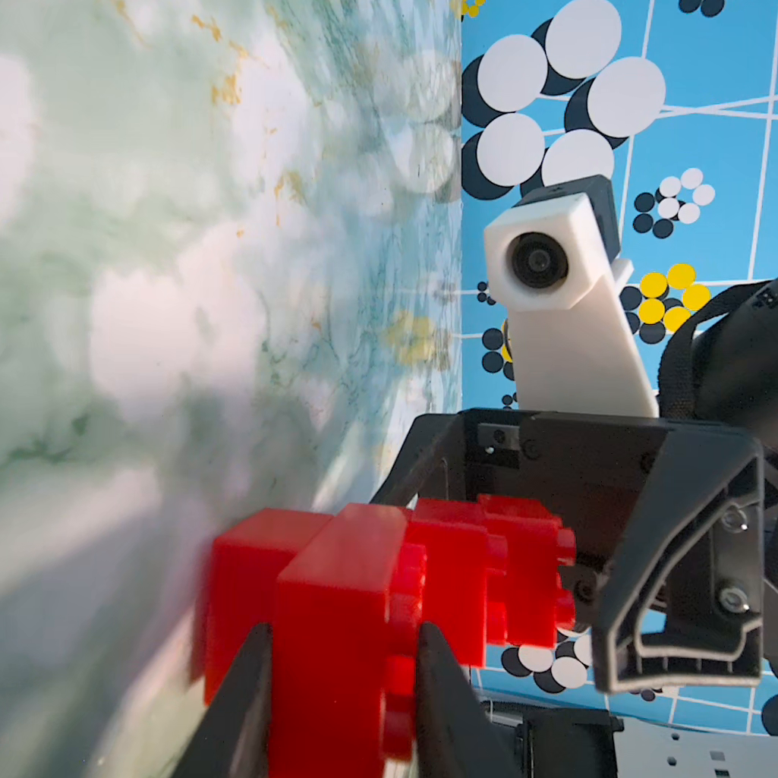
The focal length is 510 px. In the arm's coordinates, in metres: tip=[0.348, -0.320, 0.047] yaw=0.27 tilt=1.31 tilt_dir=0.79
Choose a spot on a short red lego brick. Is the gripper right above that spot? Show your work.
Short red lego brick: pixel (332, 596)
Where the gripper would land: (184, 627)
Offset right in the picture ≈ -0.008 m, ignoring height (the point only appears right of the landing spot because of the viewpoint)
Offset up in the picture ≈ 0.013 m
Picture right, in the arm's axes = (cos(yaw), sin(yaw)) = (cos(0.27), sin(0.27)) = (0.964, 0.267)
Picture up, in the arm's axes = (-sin(yaw), cos(yaw)) = (-0.267, 0.964)
Move = offset right · picture right + offset up · picture up = -0.008 · (0.964, 0.267) + 0.013 · (-0.267, 0.964) = (-0.011, 0.010) m
Goal = tip + move = (0.348, -0.320) + (-0.011, 0.010) = (0.337, -0.310) m
Distance to move = √((-0.011)² + 0.010²) = 0.015 m
Lined up (within 0.02 m)? 0.015 < 0.02, so yes
